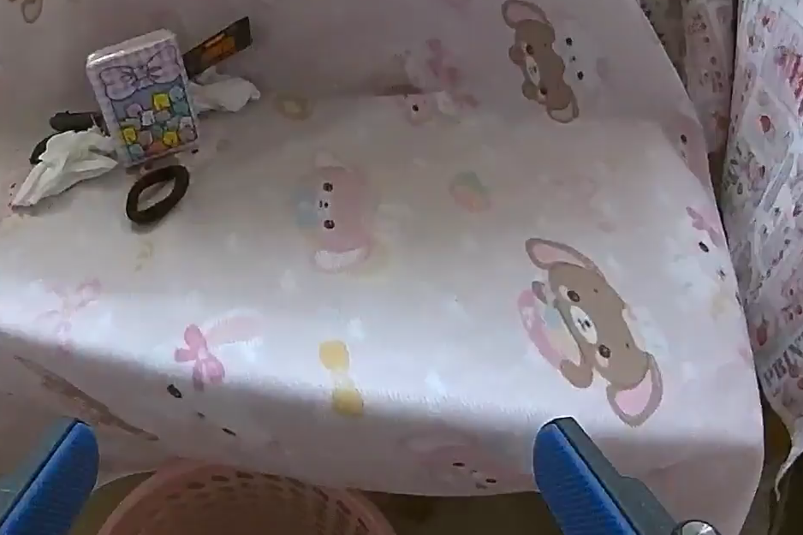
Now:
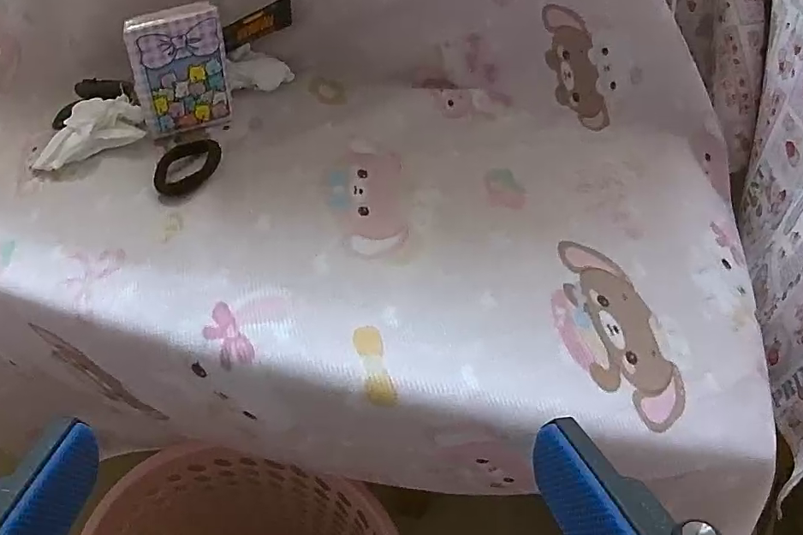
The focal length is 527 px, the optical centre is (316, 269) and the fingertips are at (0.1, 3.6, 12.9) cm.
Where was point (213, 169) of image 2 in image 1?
[182, 194]
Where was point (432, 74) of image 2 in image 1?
[395, 81]
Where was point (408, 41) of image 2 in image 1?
[369, 52]
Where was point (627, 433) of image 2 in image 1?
[604, 429]
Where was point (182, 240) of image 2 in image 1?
[154, 266]
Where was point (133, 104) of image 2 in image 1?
[103, 134]
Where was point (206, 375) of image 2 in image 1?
[182, 396]
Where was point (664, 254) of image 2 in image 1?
[638, 245]
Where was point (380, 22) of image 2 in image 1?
[339, 35]
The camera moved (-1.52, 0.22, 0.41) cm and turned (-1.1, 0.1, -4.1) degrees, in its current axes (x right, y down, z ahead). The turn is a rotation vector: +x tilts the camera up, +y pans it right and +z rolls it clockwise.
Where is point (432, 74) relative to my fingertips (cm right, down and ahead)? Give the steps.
Match in image 1: (395, 81)
Lens distortion: too large to triangulate
Depth ≈ 32.1 cm
Right of the camera ≈ 7.6 cm
Down from the camera ≈ -12.8 cm
From the fingertips = (right, down, depth) - fingertips = (7.6, -12.8, 32.1) - (0.1, 3.6, 12.9) = (7.5, -16.4, 19.2) cm
Is that point where the fingertips would close? no
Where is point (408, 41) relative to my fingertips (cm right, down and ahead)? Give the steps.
Match in image 1: (369, 52)
Lens distortion: too large to triangulate
Depth ≈ 30.9 cm
Right of the camera ≈ 5.9 cm
Down from the camera ≈ -14.5 cm
From the fingertips = (right, down, depth) - fingertips = (5.9, -14.5, 30.9) - (0.1, 3.6, 12.9) = (5.8, -18.1, 18.0) cm
Is that point where the fingertips would close? no
